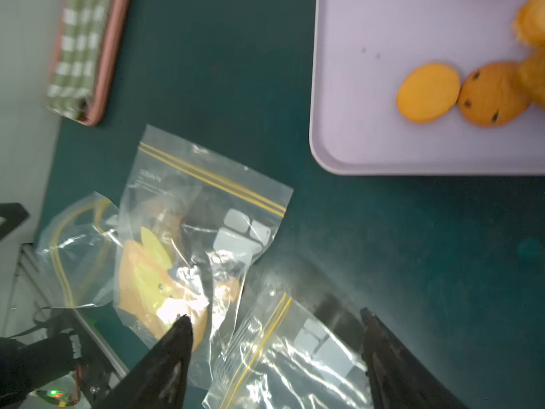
point (22, 388) vs point (342, 46), which is further away
point (22, 388)

How far away does point (454, 77) sit from the point where this was shot? In inches, please. Just the number.
6.9

How far does point (175, 82) lie from the point of view of this shot? In inches, please. Just the number.
13.6

Point (356, 244) is less than 15 inches from camera, true?
yes

Depth to point (219, 132), please. In inches, please. Just the number.
11.6

What distance separates point (342, 46) from point (454, 77)? In inches, please. Just the number.
4.0

